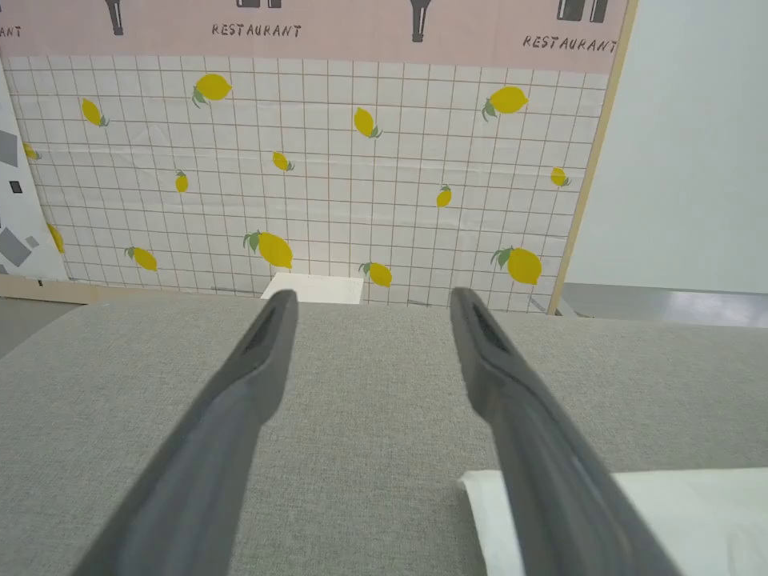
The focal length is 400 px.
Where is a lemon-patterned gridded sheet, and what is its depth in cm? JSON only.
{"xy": [233, 170], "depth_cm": 88.6}
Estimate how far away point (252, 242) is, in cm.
96.1
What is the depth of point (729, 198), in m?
0.950
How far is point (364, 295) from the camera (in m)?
1.000
